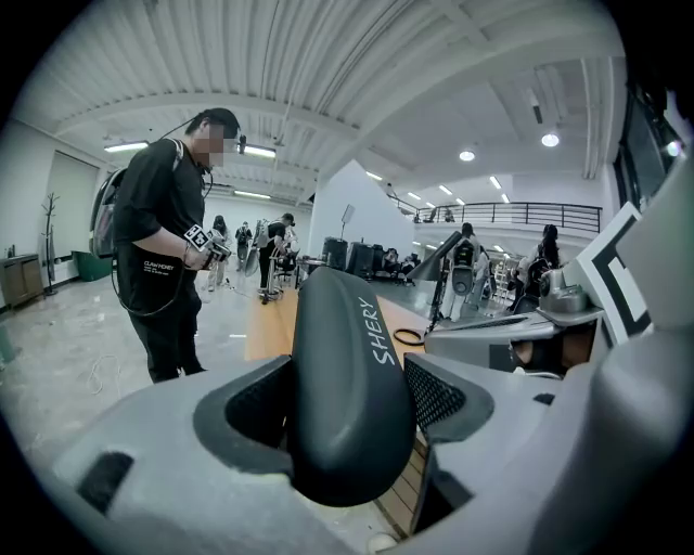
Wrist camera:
The case at (349, 379) and the spot at pixel (406, 314) sit about 1.06 m from each other.
The camera sees the spot at pixel (219, 280) at a depth of 3.02 m.
In camera coordinates, the case at (349, 379) has a depth of 0.07 m.
The range from the camera to the spot at pixel (357, 358) is 0.08 m.
From where the picture was taken, the spot at pixel (317, 220) is about 3.50 m away.
